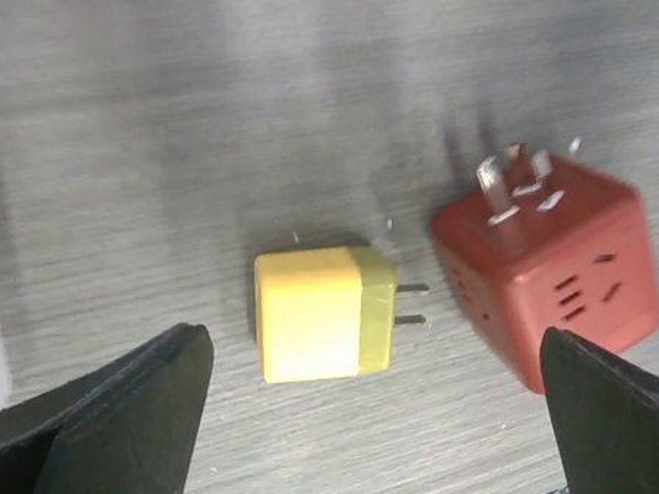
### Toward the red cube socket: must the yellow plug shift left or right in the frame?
right

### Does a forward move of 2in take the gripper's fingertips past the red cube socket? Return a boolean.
true

